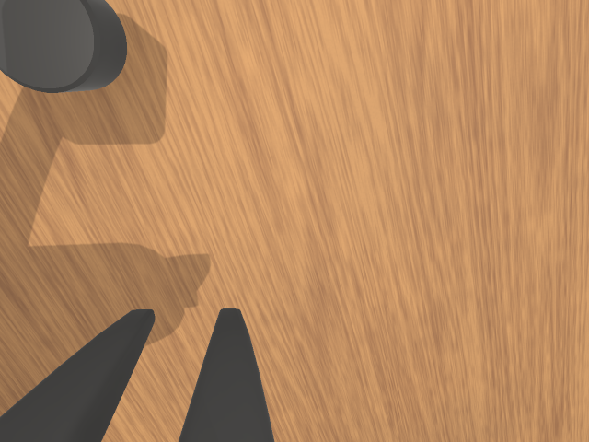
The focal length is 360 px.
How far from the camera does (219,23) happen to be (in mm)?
119

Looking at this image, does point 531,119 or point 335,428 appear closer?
point 531,119

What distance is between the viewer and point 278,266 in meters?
0.15

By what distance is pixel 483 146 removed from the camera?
144mm

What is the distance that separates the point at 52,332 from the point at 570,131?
0.23m

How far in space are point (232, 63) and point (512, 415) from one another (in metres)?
0.24

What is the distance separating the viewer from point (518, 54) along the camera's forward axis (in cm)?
13.2

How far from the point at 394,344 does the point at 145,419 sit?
12.9 cm

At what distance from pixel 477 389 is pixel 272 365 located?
0.374ft

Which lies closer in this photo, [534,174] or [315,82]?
[315,82]

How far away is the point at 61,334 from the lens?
0.16m

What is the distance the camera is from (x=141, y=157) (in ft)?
0.43

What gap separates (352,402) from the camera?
0.19 meters

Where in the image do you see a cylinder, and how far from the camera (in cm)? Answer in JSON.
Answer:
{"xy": [61, 44], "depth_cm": 9.6}

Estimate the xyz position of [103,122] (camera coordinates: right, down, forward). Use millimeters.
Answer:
(-67, -35, 126)

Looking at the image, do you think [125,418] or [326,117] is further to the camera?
[125,418]

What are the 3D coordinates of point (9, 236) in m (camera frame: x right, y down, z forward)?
(-0.110, 0.006, 0.138)

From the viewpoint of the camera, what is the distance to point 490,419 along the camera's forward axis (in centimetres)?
20.5
